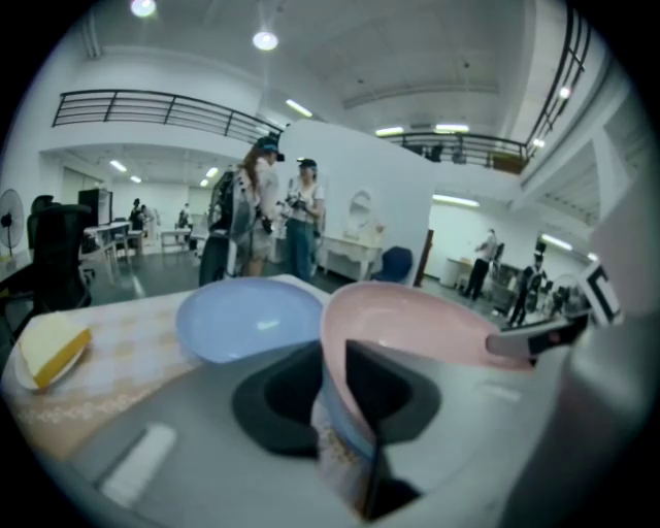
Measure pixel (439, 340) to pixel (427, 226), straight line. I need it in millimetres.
Just about 2187 millimetres.

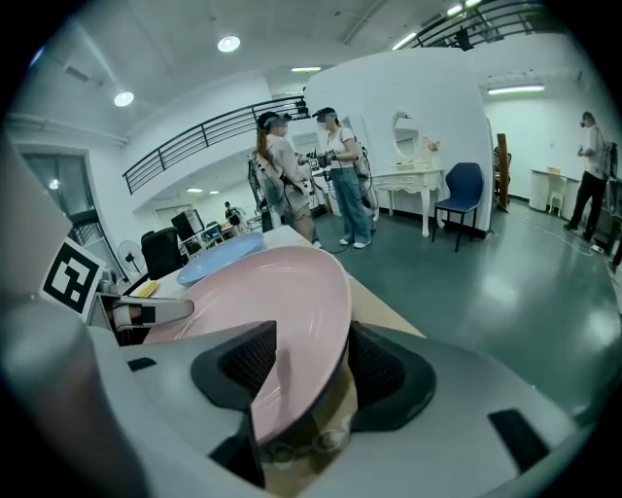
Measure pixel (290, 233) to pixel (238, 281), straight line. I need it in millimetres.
Just about 278 millimetres.

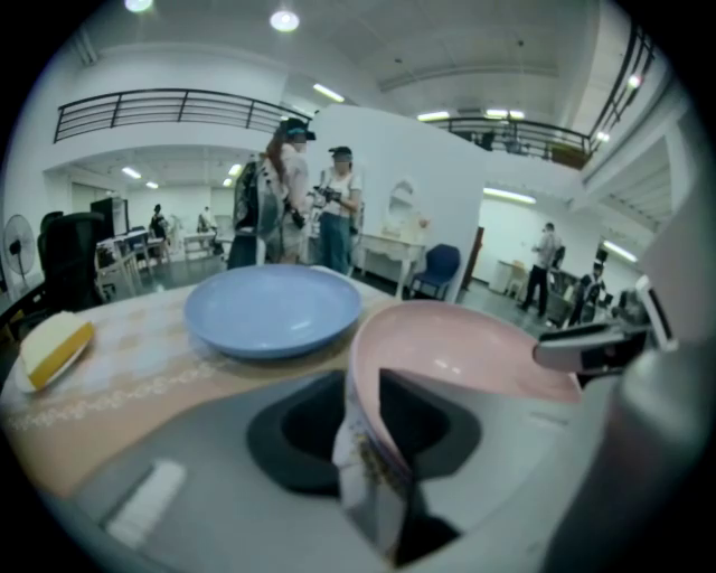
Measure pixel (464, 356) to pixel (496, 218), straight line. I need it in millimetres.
Just about 4951 millimetres.

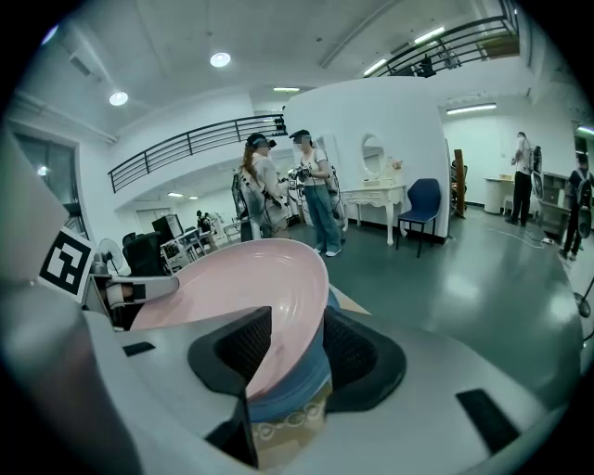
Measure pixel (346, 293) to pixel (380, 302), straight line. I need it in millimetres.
Just about 302 millimetres.

